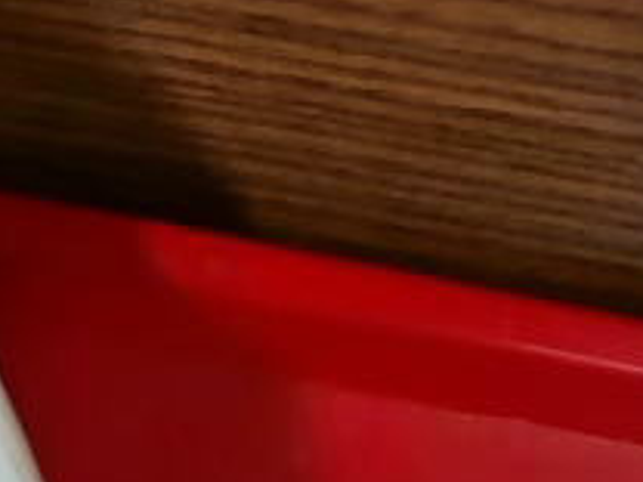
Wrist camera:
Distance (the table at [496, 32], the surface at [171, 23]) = 3.3 centimetres.
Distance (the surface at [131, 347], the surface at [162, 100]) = 2.7 centimetres.
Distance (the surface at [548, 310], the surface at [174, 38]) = 4.6 centimetres.
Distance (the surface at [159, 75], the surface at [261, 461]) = 4.4 centimetres.
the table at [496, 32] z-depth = 11.1 centimetres.
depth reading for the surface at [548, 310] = 10.2 centimetres.
